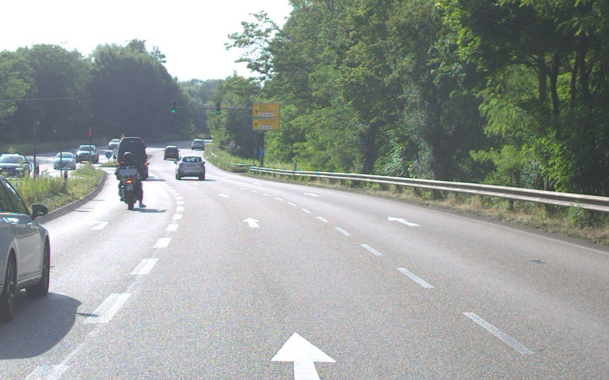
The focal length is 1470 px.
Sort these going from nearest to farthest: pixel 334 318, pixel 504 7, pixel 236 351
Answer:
1. pixel 236 351
2. pixel 334 318
3. pixel 504 7

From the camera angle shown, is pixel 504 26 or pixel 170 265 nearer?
pixel 170 265

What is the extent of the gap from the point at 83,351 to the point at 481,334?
11.6 ft

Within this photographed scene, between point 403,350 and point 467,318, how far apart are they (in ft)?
7.87

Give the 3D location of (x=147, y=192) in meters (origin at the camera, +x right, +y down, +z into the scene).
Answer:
(-4.83, 0.07, 44.87)

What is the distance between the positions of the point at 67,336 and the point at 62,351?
1069mm

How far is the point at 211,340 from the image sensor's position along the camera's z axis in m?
12.4

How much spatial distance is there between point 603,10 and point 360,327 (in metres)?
24.1

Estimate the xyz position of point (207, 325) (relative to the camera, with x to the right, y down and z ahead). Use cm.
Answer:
(-90, 125, 1355)

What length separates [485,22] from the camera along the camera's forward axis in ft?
121

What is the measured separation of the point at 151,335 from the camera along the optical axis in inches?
503

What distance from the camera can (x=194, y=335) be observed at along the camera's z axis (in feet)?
41.9

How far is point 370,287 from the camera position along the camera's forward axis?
17.6m

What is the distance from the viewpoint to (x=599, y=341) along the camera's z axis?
1246cm

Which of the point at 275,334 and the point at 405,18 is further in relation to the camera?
the point at 405,18

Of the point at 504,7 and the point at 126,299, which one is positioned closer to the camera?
the point at 126,299

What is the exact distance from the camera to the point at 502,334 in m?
12.9

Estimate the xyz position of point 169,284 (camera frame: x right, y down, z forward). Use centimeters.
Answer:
(-165, 116, 1795)

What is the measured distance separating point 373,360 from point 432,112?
1973 inches

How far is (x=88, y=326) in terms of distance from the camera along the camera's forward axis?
1352 centimetres

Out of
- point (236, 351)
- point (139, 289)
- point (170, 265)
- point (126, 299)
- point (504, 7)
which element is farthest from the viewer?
point (504, 7)

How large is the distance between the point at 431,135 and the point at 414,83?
24.1 ft

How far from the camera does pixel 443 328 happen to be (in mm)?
13309
